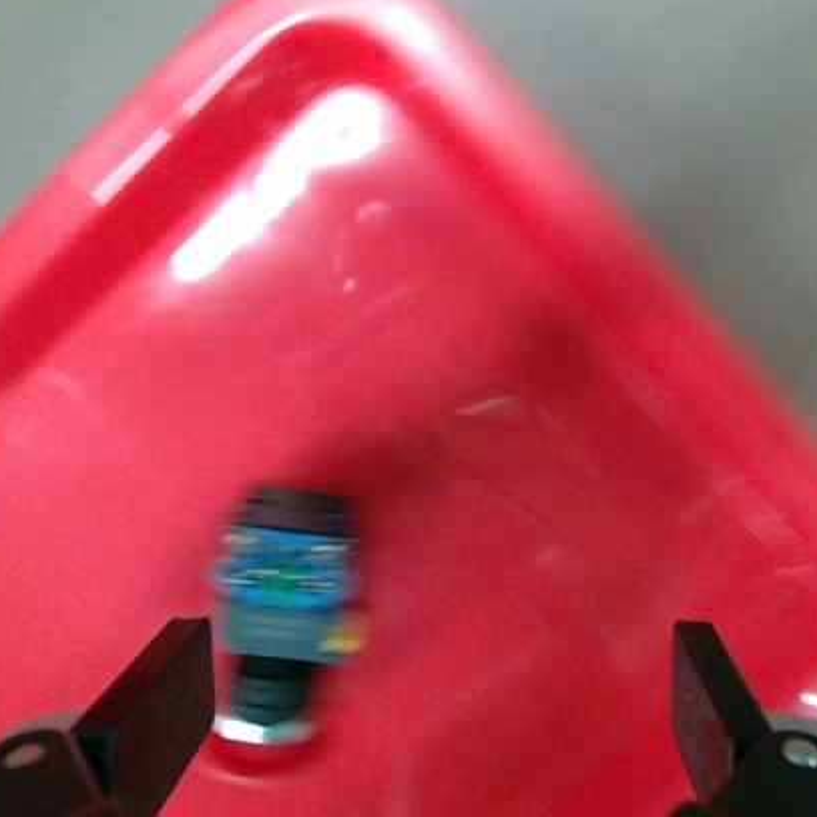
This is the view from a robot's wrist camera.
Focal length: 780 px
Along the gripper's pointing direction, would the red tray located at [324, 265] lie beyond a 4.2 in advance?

No

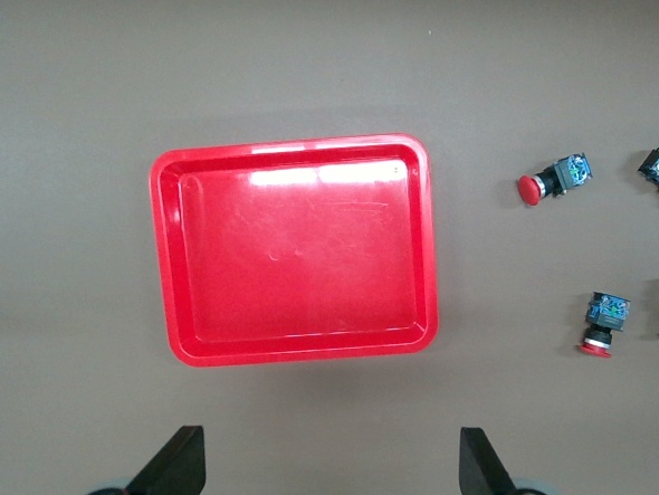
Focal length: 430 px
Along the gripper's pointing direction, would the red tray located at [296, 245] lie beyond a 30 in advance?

No

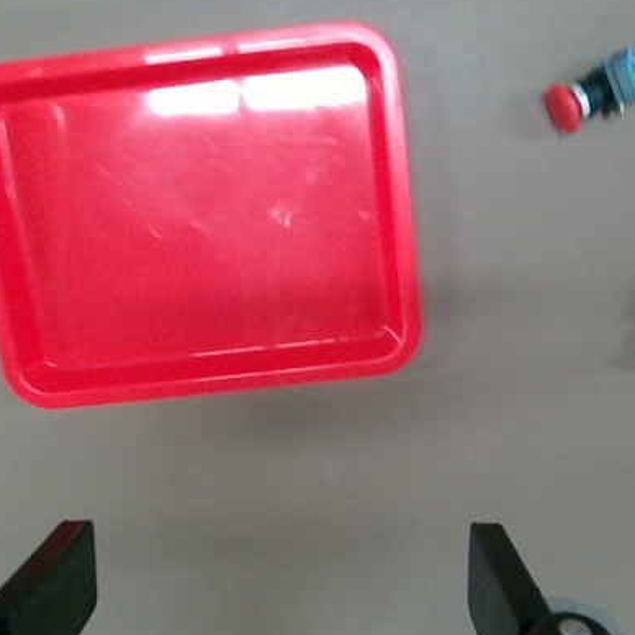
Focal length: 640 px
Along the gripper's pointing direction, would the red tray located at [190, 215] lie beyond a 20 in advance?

No

